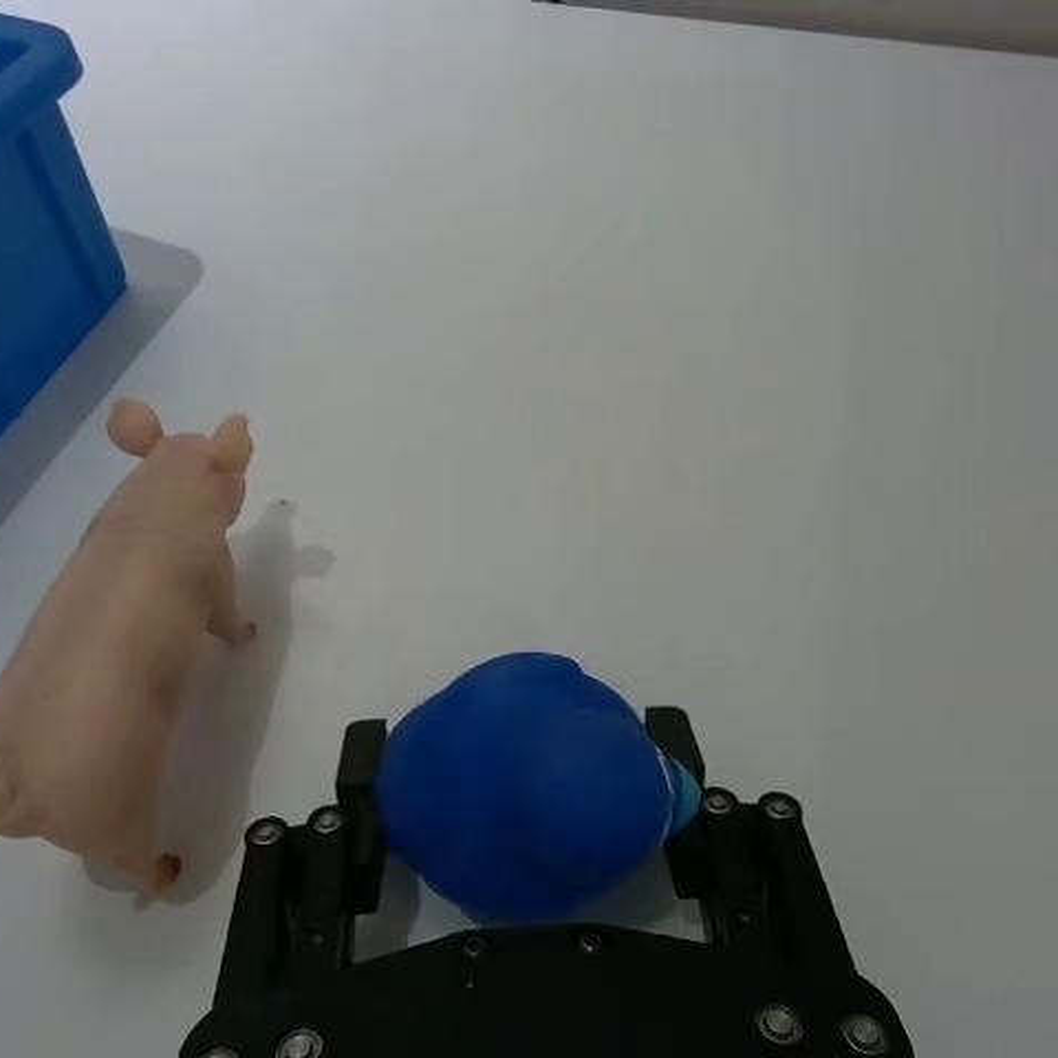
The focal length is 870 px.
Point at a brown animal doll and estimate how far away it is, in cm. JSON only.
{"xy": [71, 737], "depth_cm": 13.5}
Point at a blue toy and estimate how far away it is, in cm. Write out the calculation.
Location: (527, 792)
Endpoints: (424, 877), (624, 700)
Span in the image = sqrt((624 - 424)^2 + (877 - 700)^2) = 267 px
Physical span: about 4.5 cm
Depth = focal length * physical span / span in the image = 870 * 4.5 / 267 = 14.7 cm
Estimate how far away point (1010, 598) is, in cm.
20.1
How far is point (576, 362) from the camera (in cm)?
25.0
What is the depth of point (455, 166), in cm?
30.8
